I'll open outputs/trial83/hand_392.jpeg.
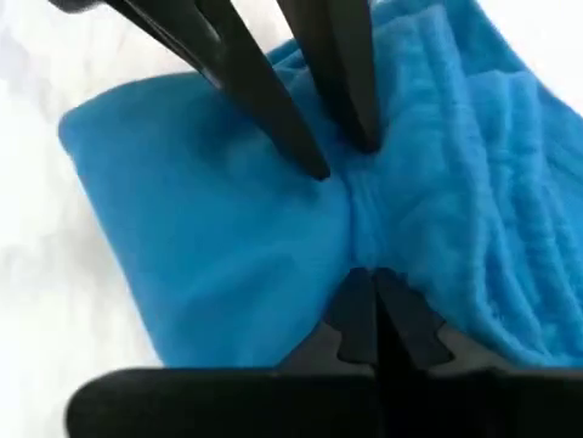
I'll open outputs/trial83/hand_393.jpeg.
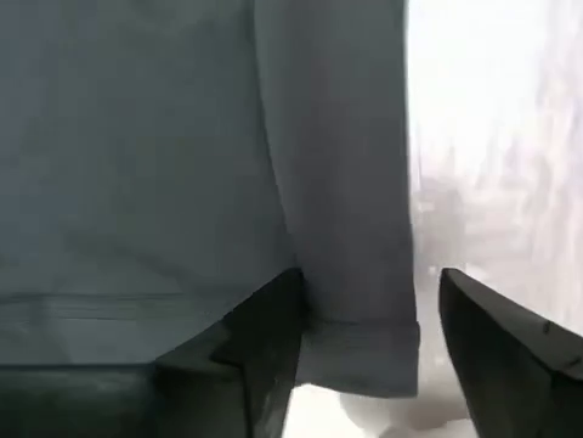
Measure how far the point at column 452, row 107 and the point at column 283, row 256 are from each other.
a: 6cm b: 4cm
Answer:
a: 6cm
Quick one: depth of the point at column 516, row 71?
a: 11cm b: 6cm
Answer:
a: 11cm
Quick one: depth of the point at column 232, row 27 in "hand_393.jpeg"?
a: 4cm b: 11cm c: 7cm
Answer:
b: 11cm
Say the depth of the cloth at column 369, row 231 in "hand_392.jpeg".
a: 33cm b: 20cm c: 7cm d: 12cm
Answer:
d: 12cm
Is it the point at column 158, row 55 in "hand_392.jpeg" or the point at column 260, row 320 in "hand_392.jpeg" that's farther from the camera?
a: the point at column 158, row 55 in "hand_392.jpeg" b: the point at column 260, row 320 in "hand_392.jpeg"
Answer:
a: the point at column 158, row 55 in "hand_392.jpeg"
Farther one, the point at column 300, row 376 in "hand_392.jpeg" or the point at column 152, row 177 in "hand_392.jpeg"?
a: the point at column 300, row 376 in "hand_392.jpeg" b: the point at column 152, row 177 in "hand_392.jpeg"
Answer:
b: the point at column 152, row 177 in "hand_392.jpeg"
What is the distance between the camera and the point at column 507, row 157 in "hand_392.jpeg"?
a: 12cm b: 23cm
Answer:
a: 12cm
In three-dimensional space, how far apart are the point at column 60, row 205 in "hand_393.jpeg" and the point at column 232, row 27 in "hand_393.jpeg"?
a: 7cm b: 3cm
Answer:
a: 7cm
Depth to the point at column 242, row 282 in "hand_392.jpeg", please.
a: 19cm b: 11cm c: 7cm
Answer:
b: 11cm
